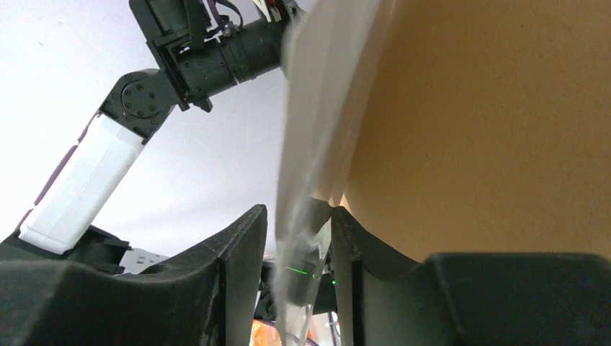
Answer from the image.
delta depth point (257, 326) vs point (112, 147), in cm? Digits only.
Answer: 40.5
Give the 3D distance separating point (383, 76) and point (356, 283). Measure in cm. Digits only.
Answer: 30.4
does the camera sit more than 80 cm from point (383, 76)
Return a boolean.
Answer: false
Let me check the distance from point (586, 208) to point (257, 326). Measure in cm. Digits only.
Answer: 74.9
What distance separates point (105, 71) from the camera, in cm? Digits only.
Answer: 52.9
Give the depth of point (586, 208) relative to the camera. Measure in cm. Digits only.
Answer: 15.0
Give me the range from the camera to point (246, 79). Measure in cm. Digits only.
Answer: 36.5
